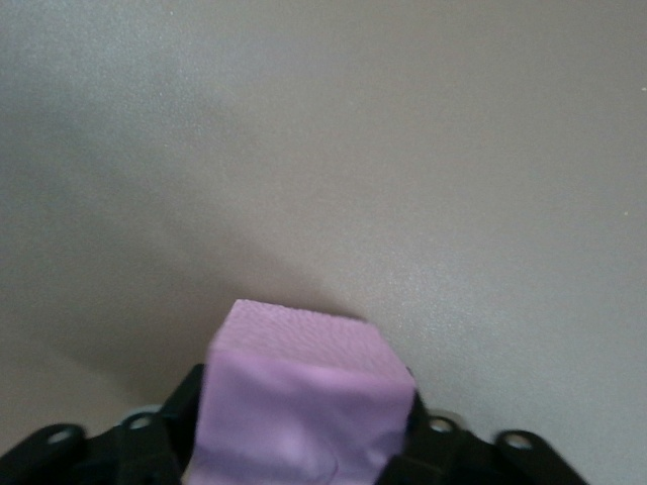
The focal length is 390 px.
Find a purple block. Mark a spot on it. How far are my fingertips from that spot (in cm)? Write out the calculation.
Where the fingertips would meet: at (302, 394), depth ≈ 16.4 cm
Purple block: at (306, 401), depth ≈ 10.9 cm
Forward = object depth - fingertip depth = 10.9 - 16.4 = -5.5 cm
Right of the fingertips ≈ 0.5 cm
Down from the fingertips ≈ -1.9 cm
Distance = √(forward² + right² + down²) = √((-5.5)² + 0.5² + (-1.9)²) = 5.8 cm
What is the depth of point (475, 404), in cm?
18.2
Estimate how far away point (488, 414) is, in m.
0.18
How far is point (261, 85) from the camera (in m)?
0.16
